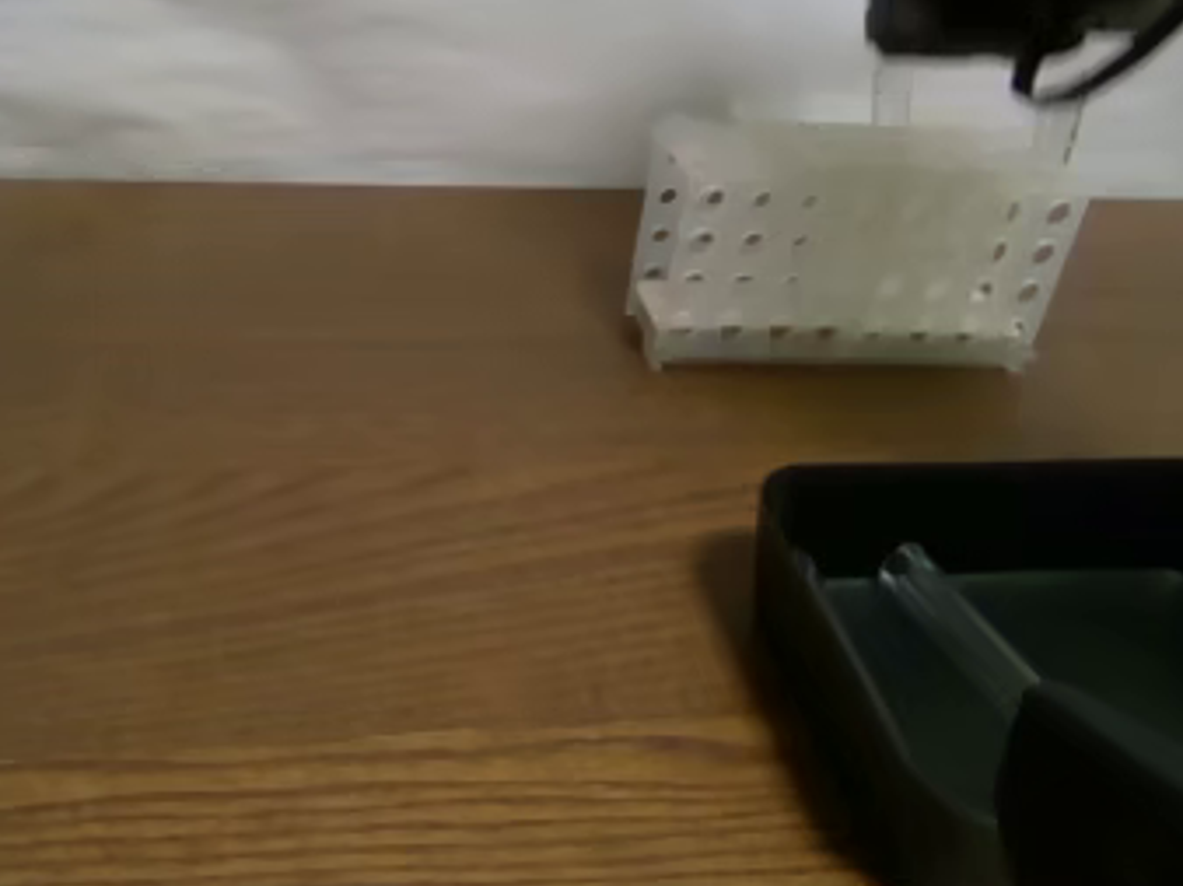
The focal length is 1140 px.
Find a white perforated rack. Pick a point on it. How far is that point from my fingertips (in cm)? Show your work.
Where the fingertips would meet: at (442, 751), depth ~ 9.7 cm
White perforated rack: at (855, 243), depth ~ 48.1 cm
Ahead = object depth - fingertip depth = 48.1 - 9.7 = 38.4 cm
Right of the fingertips ~ 17.6 cm
Down from the fingertips ~ -7.4 cm
Total distance = sqrt(ahead**2 + right**2 + down**2) = sqrt(38.4**2 + 17.6**2 + (-7.4)**2) = 42.9 cm
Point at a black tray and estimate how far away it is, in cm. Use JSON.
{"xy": [1156, 576], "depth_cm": 38.9}
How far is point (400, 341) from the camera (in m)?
0.496
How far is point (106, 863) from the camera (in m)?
0.272
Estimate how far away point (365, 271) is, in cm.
55.0
